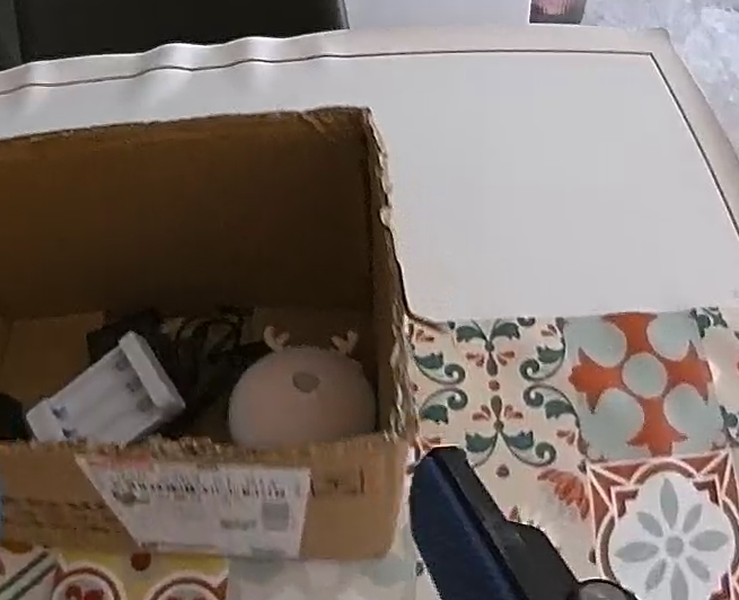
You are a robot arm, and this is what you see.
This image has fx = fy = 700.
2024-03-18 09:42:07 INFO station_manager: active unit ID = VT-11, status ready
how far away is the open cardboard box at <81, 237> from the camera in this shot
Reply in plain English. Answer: From where the picture was taken, the open cardboard box at <81, 237> is about 12.9 inches away.
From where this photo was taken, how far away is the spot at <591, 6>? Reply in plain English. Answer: From the lens, the spot at <591, 6> is about 74.0 inches away.
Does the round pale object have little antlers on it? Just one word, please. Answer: Yes
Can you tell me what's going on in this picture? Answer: An open cardboard box holding a white battery charger, some dark cables and a round pale gadget with little antlers sits on a table with a colorful tile pattern, with part of a gripper visible at the bottom.
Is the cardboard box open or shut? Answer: Open at the top
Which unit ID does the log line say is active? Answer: The active unit ID is VT-11.
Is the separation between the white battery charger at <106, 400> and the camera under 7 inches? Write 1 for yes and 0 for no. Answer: 0
